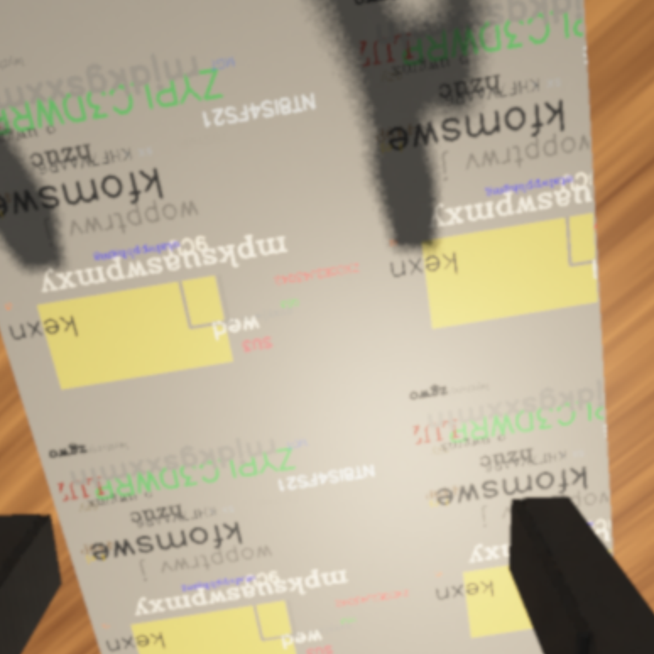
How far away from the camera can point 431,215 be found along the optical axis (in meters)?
0.184

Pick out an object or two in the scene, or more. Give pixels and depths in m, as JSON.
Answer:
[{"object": "book", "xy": [284, 252], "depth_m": 0.186}]

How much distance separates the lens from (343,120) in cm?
17.6

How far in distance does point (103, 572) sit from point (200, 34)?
154 mm

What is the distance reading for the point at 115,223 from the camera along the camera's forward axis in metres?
0.182

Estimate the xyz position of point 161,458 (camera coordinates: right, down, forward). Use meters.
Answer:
(-0.047, 0.038, 0.202)

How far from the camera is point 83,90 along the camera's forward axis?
0.567 ft

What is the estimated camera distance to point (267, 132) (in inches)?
6.96

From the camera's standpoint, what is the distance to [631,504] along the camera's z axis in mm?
251

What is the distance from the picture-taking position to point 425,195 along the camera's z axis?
0.598 feet

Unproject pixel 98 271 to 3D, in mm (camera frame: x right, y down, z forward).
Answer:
(-60, -15, 186)

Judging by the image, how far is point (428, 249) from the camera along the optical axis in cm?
18.6
